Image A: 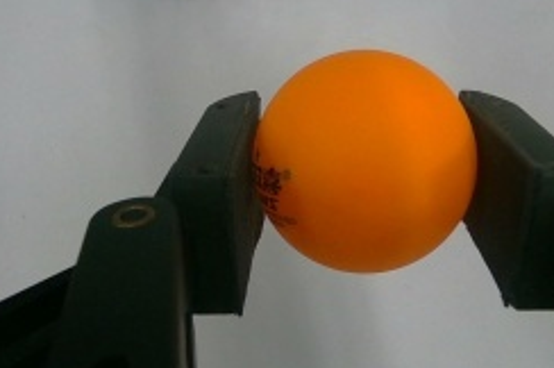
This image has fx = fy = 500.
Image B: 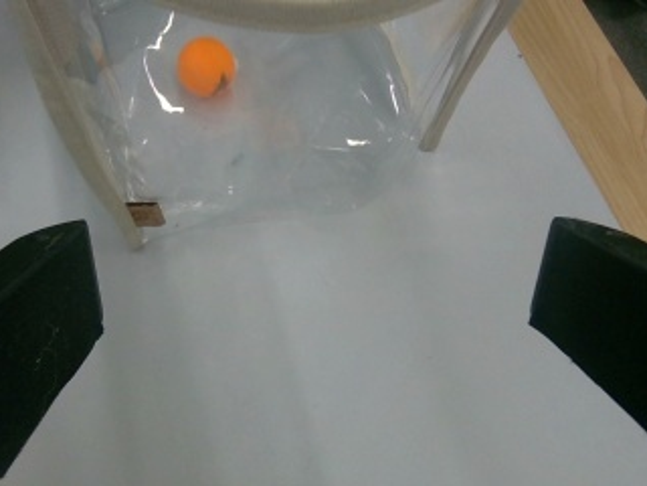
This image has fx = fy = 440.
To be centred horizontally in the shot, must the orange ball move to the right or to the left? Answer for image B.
right
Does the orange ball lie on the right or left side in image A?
right
